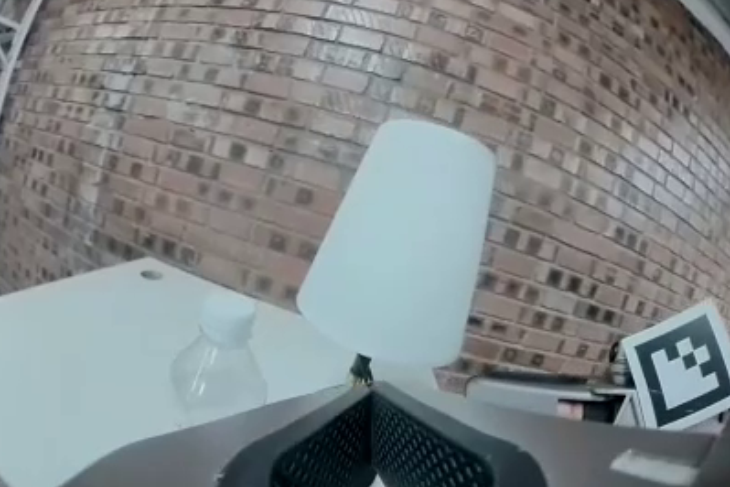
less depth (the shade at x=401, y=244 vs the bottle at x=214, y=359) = The bottle
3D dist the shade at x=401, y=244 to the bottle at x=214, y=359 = 140 mm
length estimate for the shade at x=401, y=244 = 171 mm
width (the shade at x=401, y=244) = 118 mm
